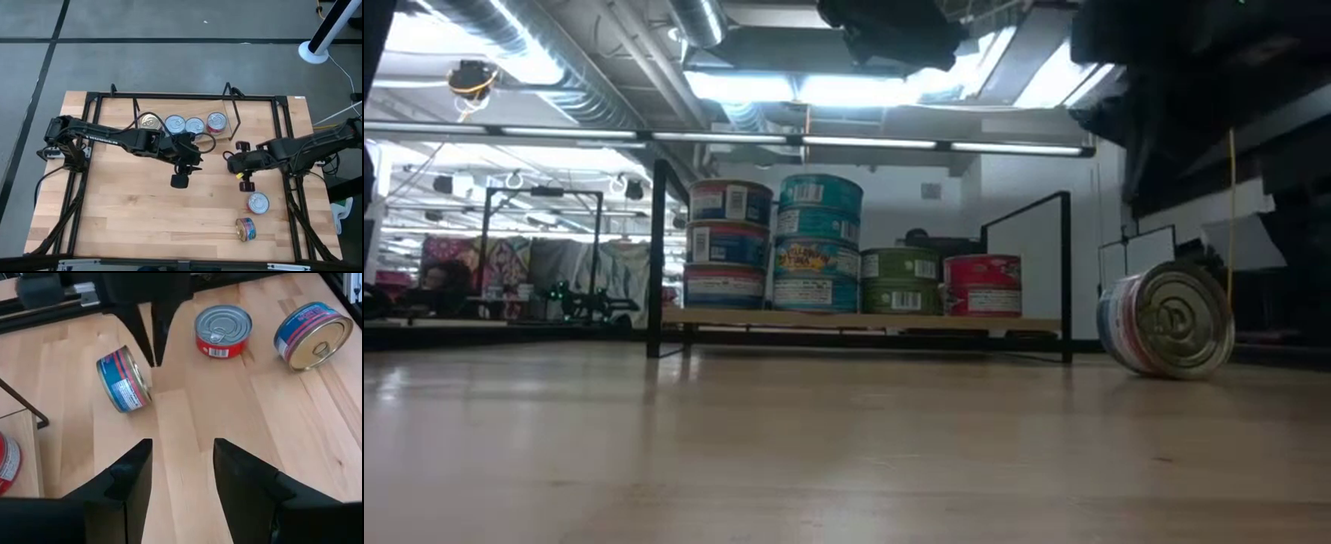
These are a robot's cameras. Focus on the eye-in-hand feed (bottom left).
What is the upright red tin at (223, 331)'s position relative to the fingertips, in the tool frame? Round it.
8 cm right, 3 cm up, 30 cm forward

